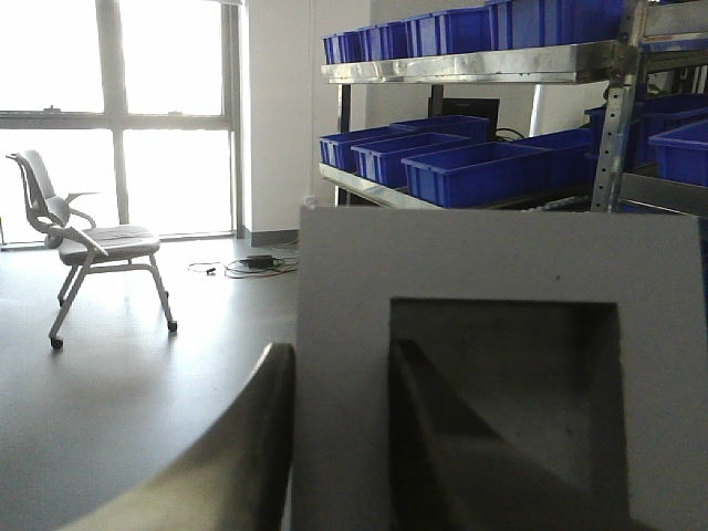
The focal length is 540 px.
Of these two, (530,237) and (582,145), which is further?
(582,145)

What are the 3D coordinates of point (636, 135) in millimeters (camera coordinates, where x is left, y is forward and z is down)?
(-754, 1407, -267)

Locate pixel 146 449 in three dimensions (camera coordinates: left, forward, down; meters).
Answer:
(0.651, 1.854, 0.704)

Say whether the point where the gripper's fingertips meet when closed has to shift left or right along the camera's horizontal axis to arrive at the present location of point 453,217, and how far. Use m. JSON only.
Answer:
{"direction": "right", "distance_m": 0.022}

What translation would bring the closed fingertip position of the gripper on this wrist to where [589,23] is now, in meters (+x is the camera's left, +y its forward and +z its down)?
(-0.637, 1.297, -0.585)

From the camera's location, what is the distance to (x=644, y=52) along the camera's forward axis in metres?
1.386

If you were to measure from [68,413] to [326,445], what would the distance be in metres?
2.266

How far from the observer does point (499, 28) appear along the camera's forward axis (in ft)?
5.394

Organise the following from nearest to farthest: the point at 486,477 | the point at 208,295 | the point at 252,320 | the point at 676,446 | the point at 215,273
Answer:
1. the point at 486,477
2. the point at 676,446
3. the point at 252,320
4. the point at 208,295
5. the point at 215,273

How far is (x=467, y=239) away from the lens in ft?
0.354

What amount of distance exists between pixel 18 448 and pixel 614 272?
2.172m

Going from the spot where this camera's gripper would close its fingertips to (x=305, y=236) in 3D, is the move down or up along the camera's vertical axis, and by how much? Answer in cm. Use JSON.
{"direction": "up", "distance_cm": 3.1}

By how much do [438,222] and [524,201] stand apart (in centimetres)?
204.8

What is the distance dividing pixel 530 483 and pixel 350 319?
0.142ft

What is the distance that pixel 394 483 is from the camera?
0.111m

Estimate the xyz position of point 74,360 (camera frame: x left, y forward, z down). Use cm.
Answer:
(116.2, 241.6, 52.5)

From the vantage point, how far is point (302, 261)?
0.103 meters

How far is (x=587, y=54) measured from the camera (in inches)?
55.84

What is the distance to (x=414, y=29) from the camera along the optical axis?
2.056m

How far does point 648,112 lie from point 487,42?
0.543 m

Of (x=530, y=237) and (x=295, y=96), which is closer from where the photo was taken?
(x=530, y=237)

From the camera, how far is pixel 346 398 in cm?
10.2

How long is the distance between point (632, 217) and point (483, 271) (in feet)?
0.108

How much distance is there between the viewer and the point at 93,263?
8.411ft

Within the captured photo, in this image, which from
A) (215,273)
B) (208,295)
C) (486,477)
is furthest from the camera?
(215,273)

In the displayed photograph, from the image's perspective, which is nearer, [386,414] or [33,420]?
[386,414]

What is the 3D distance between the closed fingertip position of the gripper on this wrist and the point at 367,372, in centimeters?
1.9
